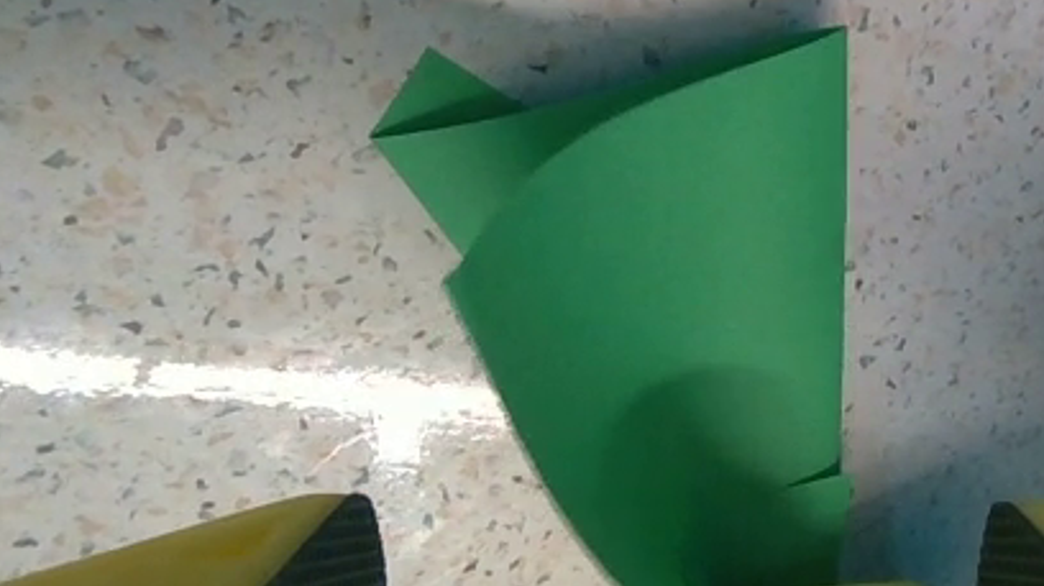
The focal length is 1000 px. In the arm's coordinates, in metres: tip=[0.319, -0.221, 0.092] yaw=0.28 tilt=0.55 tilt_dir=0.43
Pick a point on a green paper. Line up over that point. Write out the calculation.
Green paper: at (646, 231)
Where the gripper would land: (415, 228)
Error right in the picture ≈ 0.038 m
Error up in the picture ≈ -0.008 m
Picture right, in the arm's axes = (cos(yaw), sin(yaw)) = (cos(0.28), sin(0.28)) = (0.961, 0.276)
Picture up, in the arm's axes = (-sin(yaw), cos(yaw)) = (-0.276, 0.961)
Move = error right × picture right + error up × picture up = 0.038 × (0.961, 0.276) + (-0.008) × (-0.276, 0.961) = (0.039, 0.003) m
New position = tip + move = (0.319, -0.221) + (0.039, 0.003) = (0.358, -0.218) m
Length of the move = √(0.039² + 0.003²) = 0.039 m
Lined up to begin with (within 0.02 m)? 0.039 ≥ 0.02, so no
